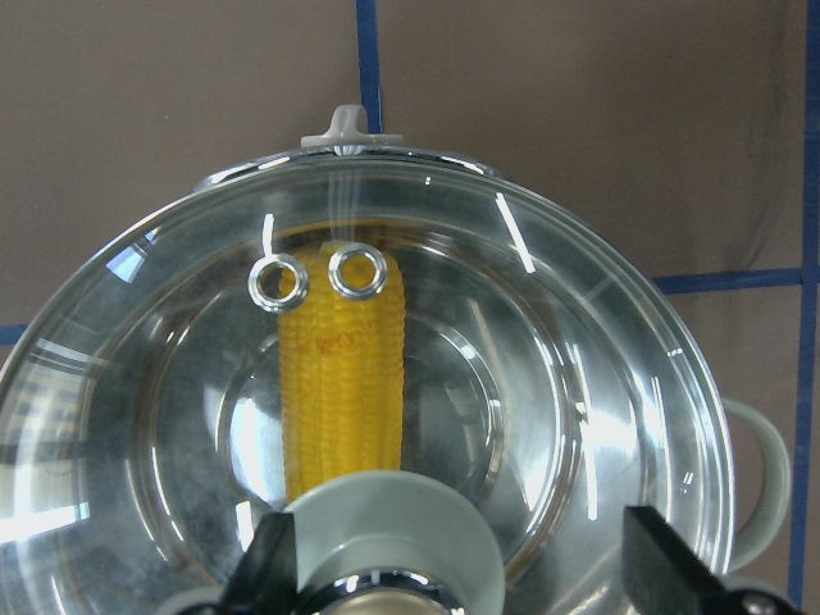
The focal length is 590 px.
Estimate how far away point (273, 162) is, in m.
0.18
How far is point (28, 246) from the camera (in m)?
0.29
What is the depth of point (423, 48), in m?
0.30
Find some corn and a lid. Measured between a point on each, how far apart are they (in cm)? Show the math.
Corn: pixel (340, 345), depth ~ 22.5 cm
Lid: pixel (340, 310), depth ~ 22.2 cm
Offset in the image plane ~ 1.3 cm
Depth offset = 22.5 - 22.2 = 0.3 cm
Total distance = sqrt(offset in the image plane**2 + depth offset**2) = sqrt(1.3**2 + 0.3**2) = 1.3 cm
